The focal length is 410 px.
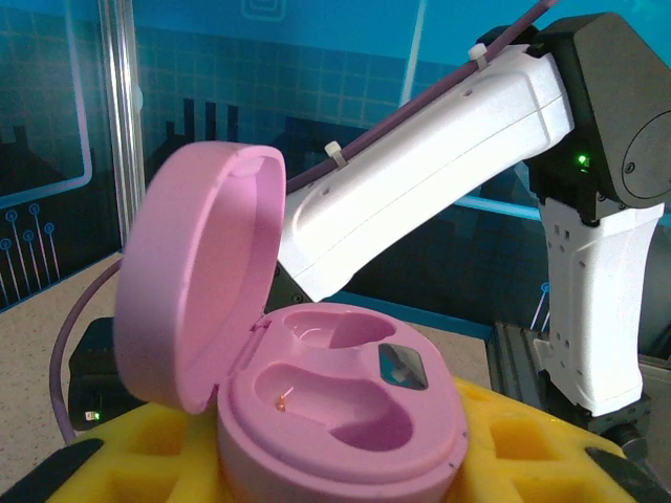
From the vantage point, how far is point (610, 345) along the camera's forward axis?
31.9 cm

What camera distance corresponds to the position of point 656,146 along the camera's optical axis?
0.735 feet

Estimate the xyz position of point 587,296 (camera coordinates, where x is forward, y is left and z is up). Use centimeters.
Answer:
(29.5, -18.4, -3.3)

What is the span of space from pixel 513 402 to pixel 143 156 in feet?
2.767

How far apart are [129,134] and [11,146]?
0.202 m

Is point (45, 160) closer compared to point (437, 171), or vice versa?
point (437, 171)

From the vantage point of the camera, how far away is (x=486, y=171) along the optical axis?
231 millimetres

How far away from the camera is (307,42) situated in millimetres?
634

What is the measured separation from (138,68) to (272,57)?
0.834 feet

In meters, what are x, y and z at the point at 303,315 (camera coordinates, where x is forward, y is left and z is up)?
(0.089, 0.007, -0.014)

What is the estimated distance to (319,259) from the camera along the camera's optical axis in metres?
0.228

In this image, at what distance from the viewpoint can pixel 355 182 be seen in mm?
222

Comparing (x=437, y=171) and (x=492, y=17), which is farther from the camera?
(x=492, y=17)

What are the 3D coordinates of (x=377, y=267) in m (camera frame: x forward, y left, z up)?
(0.745, -0.077, -0.031)

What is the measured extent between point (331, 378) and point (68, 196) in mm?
778

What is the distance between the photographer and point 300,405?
0.066 meters

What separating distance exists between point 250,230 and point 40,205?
71.6 centimetres

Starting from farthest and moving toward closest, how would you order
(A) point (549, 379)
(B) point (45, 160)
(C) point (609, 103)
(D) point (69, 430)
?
(B) point (45, 160)
(A) point (549, 379)
(D) point (69, 430)
(C) point (609, 103)

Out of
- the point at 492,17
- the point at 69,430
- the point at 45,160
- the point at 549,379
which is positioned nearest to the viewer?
the point at 69,430

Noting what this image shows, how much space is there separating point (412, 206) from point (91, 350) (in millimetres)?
204

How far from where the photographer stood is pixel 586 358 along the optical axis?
1.063ft

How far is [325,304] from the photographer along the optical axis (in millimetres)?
95
